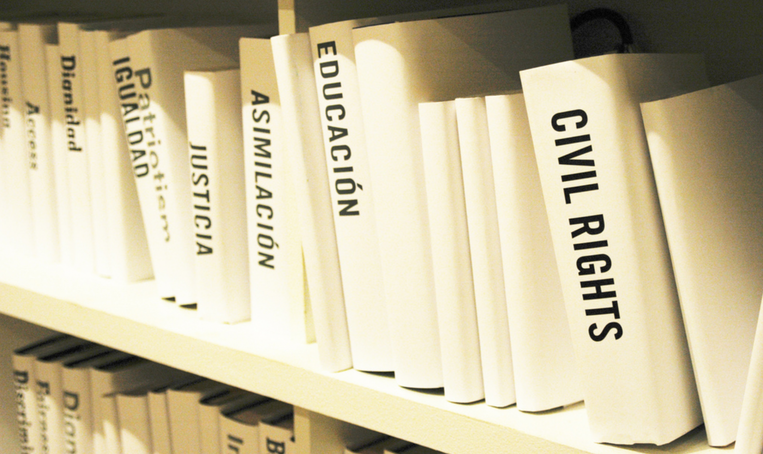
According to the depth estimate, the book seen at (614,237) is 0.685 m from the camera.
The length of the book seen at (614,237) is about 0.235 m.
